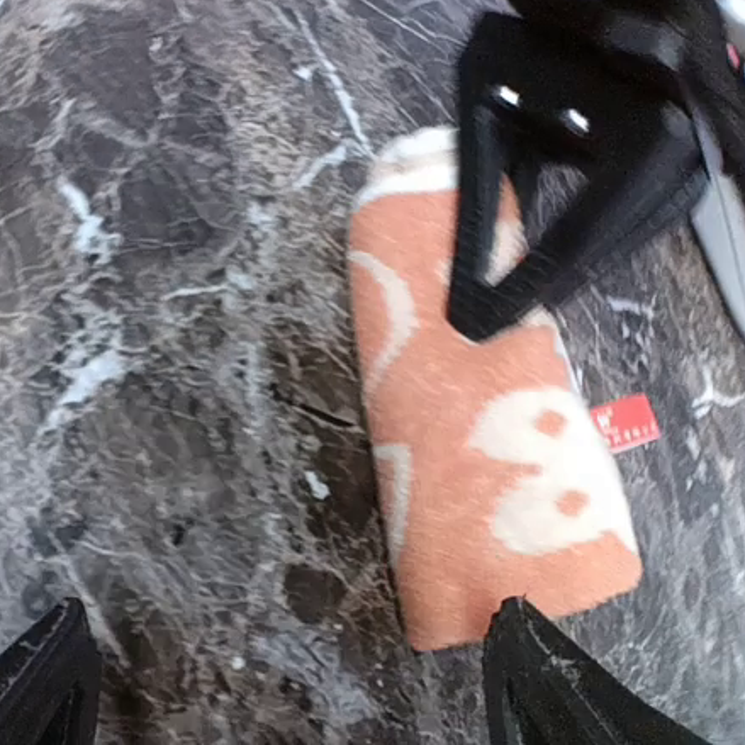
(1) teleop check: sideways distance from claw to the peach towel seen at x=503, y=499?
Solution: Close to 46 mm right.
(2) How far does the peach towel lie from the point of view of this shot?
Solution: Roughly 116 mm from the viewpoint.
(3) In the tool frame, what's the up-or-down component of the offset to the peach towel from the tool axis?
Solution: Roughly 6 mm up.
